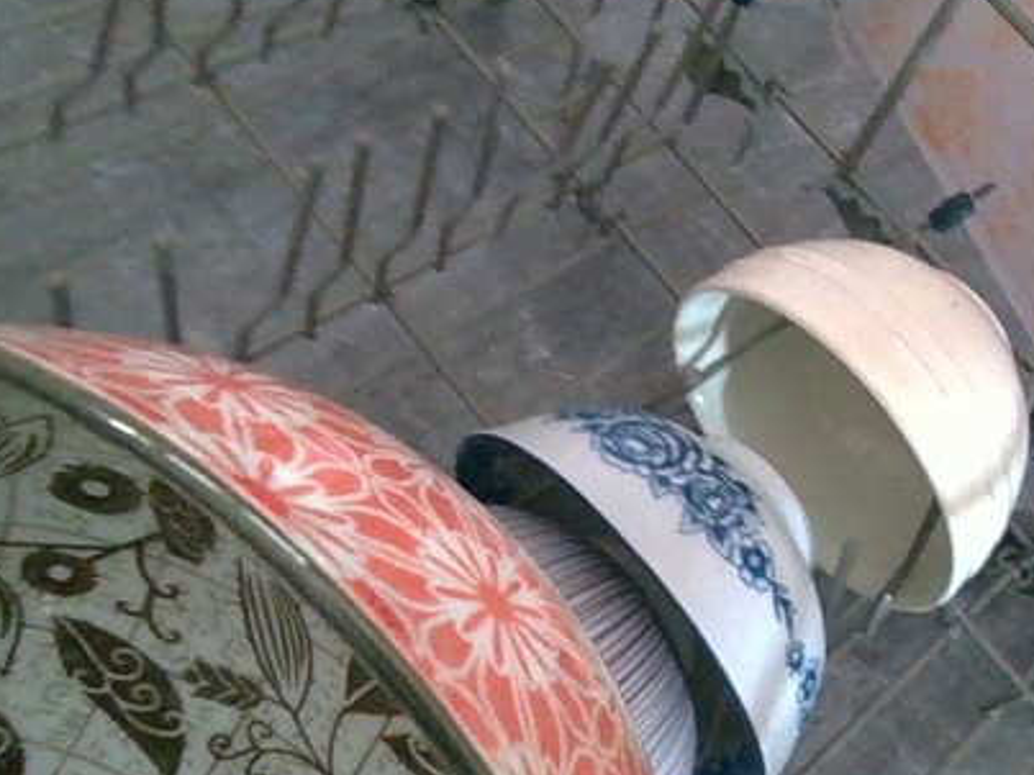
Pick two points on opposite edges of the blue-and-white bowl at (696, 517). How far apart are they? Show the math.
True size ≈ 9.2 cm
Opposite edges: (569, 410), (804, 728)
Size in the image = √((804 − 569)² + (728 − 410)²) = 395 px
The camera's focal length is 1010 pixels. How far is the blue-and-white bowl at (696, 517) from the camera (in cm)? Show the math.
Distance from the camera = focal length × true size ÷ size in the image = 1010 × 9.2 ÷ 395 = 23.5 cm
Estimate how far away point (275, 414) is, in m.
0.077
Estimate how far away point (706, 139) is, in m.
0.450
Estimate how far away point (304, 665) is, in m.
0.119
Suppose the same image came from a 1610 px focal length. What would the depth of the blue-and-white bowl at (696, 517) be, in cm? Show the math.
Distance from the camera = focal length × true size ÷ size in the image = 1610 × 9.2 ÷ 395 = 37.5 cm
